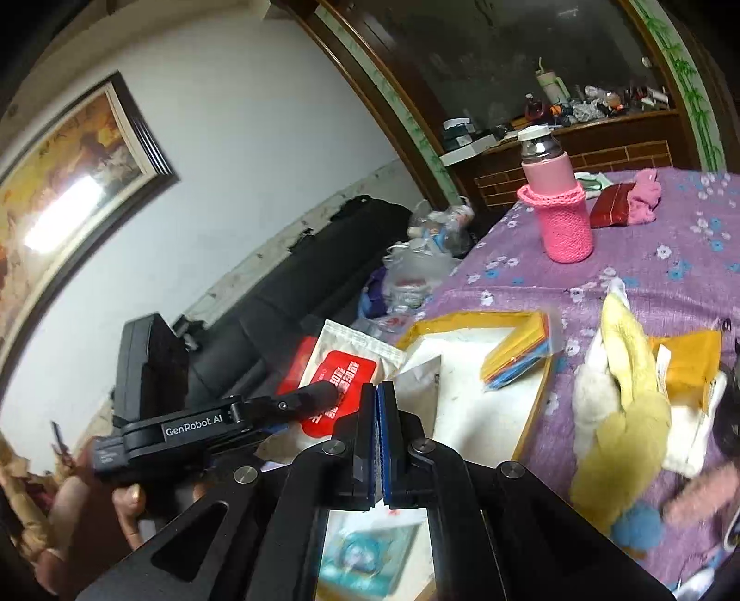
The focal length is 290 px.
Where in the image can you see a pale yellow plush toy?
[636, 432]

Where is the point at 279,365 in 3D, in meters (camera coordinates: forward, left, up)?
(1.027, 0.354, -0.183)

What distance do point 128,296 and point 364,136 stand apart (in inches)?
60.74

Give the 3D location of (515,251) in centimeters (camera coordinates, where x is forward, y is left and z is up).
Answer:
(45.8, -25.4, 11.7)

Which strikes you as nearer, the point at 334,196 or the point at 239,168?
the point at 239,168

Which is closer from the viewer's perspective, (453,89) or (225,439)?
(225,439)

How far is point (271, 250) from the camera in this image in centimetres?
128.9

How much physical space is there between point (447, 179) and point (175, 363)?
165.6 cm

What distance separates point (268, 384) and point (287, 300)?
1.131 feet

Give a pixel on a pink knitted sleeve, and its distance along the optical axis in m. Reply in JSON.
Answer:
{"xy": [560, 208], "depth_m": 0.297}

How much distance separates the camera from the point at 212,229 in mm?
1124

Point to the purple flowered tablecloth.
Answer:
(648, 268)

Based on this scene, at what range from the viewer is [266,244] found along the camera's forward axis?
1272 mm

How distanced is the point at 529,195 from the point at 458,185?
1139mm

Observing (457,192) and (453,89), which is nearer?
(453,89)

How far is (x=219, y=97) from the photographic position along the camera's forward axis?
100.3 cm

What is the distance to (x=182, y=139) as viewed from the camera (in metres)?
0.96

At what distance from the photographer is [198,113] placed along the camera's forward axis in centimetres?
96.5

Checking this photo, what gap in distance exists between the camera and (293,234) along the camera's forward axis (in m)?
1.34

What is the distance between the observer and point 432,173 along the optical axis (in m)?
1.51
